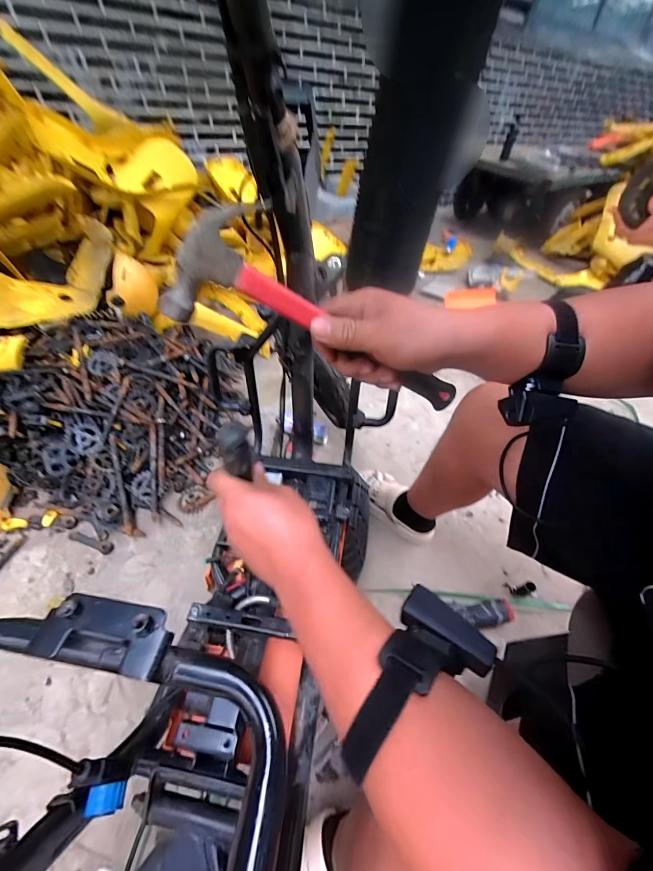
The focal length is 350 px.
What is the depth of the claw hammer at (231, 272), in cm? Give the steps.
Opposite edges: (164, 294), (454, 393)
Physical span parallel to the image plane ≈ 26.2 cm
Apparent span = √((454 - 164)² + (393 - 294)²) = 306 px
Depth = focal length · physical span / apparent span = 350 · 26.2 / 306 = 30.0 cm
